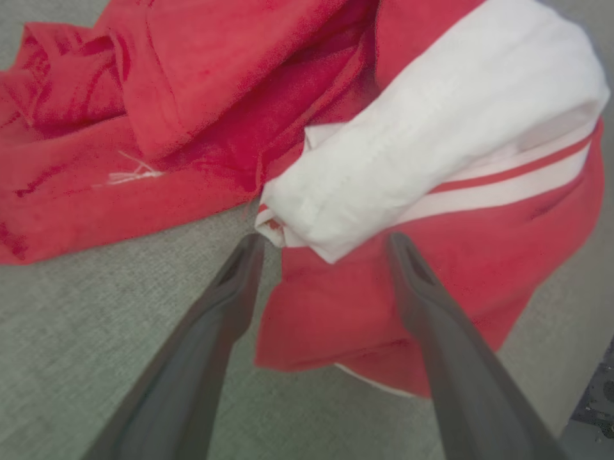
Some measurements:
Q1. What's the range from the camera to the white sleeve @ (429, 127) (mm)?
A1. 94 mm.

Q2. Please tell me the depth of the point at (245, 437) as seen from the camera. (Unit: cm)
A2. 11.6 cm.

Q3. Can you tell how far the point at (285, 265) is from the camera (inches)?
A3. 4.7 in.

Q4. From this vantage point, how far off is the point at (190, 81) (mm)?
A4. 113 mm.

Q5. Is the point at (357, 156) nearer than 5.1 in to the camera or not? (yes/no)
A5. Yes.

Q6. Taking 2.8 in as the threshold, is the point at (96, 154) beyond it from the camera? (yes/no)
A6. Yes.

